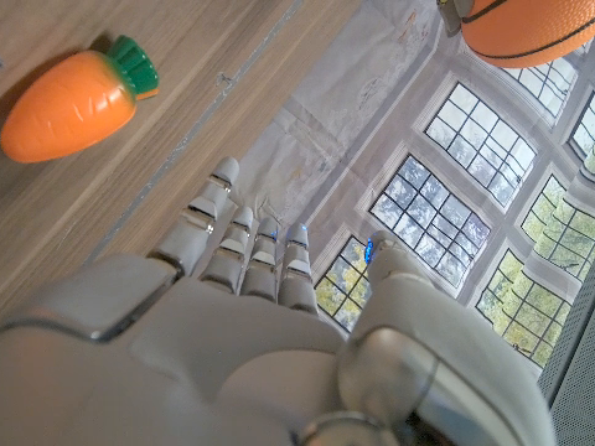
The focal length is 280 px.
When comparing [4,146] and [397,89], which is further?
[397,89]

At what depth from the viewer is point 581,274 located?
0.717m

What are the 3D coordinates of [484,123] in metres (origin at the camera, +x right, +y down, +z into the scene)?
(0.457, -0.225, 0.706)

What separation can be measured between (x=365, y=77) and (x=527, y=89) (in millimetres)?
434

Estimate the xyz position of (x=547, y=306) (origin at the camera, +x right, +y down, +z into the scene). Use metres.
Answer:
(0.618, 0.193, 0.705)

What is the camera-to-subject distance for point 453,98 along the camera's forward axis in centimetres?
70.2

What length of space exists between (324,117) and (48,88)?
56.6cm

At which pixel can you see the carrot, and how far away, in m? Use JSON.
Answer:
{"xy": [71, 102], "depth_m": 0.144}

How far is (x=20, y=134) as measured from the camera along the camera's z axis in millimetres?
136

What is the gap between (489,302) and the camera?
2.194 ft

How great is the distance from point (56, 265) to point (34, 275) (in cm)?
2.1

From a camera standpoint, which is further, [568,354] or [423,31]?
[568,354]

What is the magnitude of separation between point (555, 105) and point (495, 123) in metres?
0.200

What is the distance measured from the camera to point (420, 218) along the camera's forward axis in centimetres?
65.0

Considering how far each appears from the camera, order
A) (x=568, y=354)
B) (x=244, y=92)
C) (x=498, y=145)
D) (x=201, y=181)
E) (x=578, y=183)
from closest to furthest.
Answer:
(x=244, y=92)
(x=201, y=181)
(x=498, y=145)
(x=578, y=183)
(x=568, y=354)

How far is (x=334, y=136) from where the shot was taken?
25.44 inches

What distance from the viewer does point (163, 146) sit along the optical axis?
29.9 centimetres

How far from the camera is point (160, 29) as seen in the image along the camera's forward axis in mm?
203
